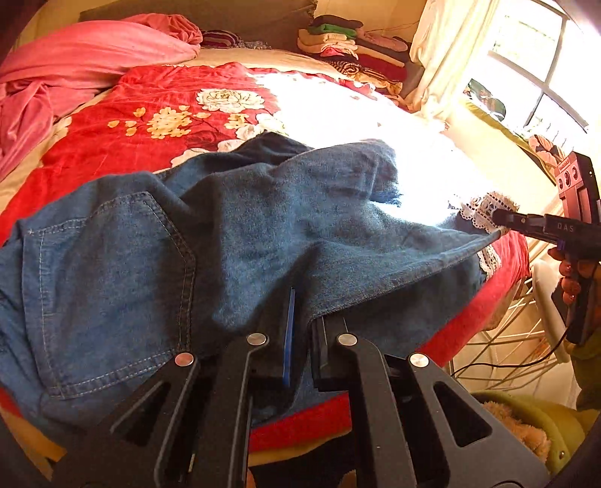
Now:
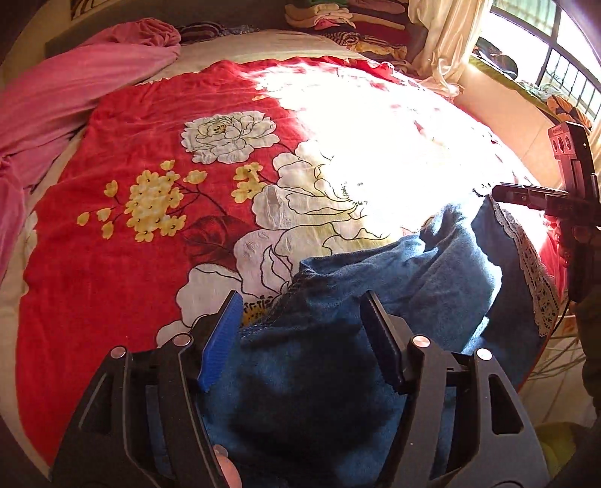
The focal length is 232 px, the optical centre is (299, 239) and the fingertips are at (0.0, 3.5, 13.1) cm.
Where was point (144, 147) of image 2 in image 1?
[168, 95]
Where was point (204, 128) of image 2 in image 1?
[214, 94]
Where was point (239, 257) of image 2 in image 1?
[220, 147]
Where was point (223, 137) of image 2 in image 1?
[226, 100]
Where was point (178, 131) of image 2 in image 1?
[195, 92]
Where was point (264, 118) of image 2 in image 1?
[257, 96]
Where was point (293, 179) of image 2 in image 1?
[268, 125]
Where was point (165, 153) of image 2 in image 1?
[183, 101]
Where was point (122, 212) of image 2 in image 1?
[145, 124]
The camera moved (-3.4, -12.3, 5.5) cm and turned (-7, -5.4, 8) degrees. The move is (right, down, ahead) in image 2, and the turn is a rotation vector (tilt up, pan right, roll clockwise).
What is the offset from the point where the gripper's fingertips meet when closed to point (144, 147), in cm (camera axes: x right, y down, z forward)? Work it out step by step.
In image 1: (168, 95)
Lens distortion: too large to triangulate
Estimated depth ≈ 20.8 cm
Right of the camera ≈ -18.0 cm
Down from the camera ≈ -10.6 cm
From the fingertips = (right, down, depth) − fingertips = (-18.0, -10.6, 20.8) − (0.0, 3.5, 13.1) = (-18.0, -14.1, 7.7) cm
Between the fingers? no
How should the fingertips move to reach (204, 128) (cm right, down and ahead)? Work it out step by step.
In image 1: (214, 94)
Lens distortion: too large to triangulate
Estimated depth ≈ 23.2 cm
Right of the camera ≈ -11.0 cm
Down from the camera ≈ -13.0 cm
From the fingertips = (right, down, depth) − fingertips = (-11.0, -13.0, 23.2) − (0.0, 3.5, 13.1) = (-11.0, -16.5, 10.1) cm
Between the fingers? no
